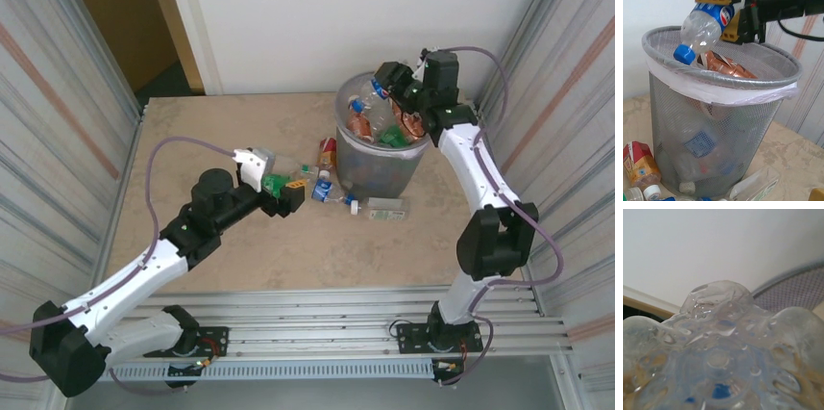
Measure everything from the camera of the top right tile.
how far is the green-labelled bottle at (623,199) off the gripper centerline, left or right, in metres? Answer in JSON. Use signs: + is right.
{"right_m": -0.139}
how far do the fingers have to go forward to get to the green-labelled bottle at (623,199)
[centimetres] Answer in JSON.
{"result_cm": 18.9}
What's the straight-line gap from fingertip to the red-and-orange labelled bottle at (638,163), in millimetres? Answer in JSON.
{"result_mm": 334}
